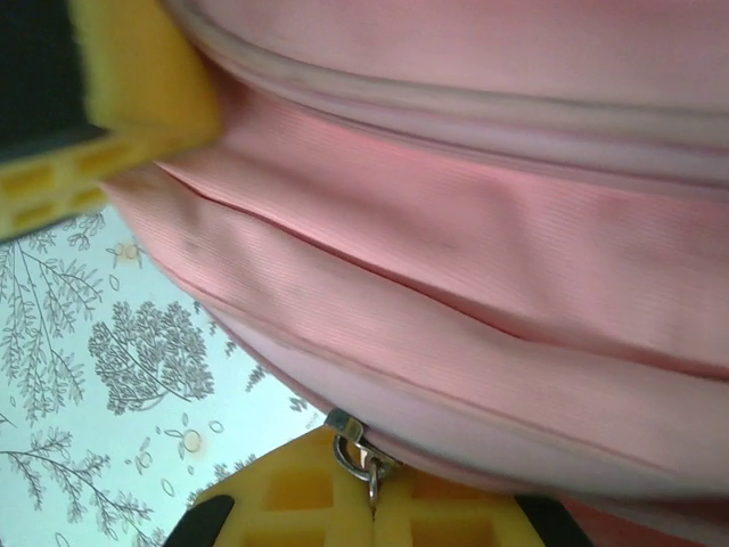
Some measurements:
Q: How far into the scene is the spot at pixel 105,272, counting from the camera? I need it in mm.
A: 221 millimetres.
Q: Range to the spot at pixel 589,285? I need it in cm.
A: 7.2 centimetres.
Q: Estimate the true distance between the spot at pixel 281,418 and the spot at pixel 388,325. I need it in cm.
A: 12.0 centimetres.
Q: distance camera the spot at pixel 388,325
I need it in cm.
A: 7.5 centimetres.
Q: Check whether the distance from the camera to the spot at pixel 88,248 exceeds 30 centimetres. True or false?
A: False.
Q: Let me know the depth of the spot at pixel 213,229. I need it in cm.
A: 8.3 centimetres.
